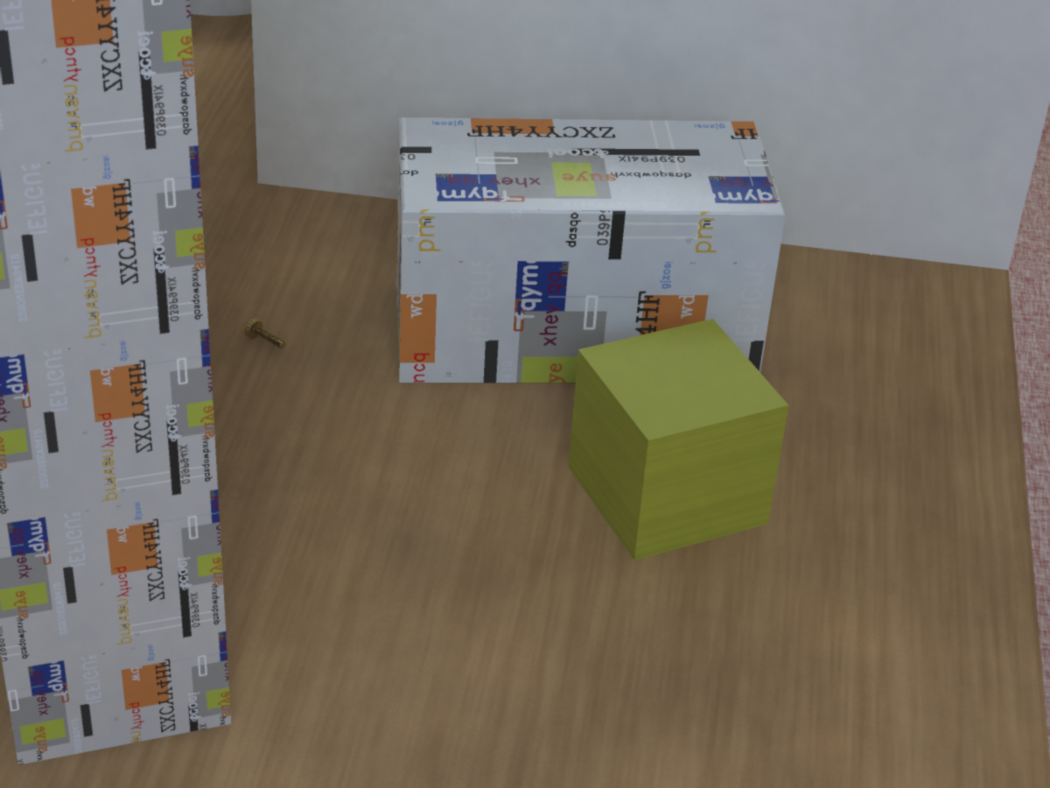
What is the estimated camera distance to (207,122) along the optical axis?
82.2 cm

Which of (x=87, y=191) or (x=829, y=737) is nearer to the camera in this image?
(x=87, y=191)

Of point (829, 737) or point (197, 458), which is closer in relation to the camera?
point (197, 458)

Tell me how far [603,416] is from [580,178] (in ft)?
0.304

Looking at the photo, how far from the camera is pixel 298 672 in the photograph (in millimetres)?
574

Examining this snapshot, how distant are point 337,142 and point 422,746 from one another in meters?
0.297

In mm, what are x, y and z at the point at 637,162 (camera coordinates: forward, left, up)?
(674, -39, 80)

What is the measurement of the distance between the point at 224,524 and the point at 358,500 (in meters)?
0.044

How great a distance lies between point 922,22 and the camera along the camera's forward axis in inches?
27.83

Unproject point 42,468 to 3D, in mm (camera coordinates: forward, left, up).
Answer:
(481, 119, -18)

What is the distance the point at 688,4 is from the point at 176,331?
0.312m

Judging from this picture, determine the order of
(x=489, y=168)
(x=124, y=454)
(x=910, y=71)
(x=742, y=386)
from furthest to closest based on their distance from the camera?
(x=910, y=71)
(x=489, y=168)
(x=742, y=386)
(x=124, y=454)

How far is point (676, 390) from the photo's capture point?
24.05 inches

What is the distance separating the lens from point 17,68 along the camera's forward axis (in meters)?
0.415

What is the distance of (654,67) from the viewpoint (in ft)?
2.402

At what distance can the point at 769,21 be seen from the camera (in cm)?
71.5

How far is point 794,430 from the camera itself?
678mm
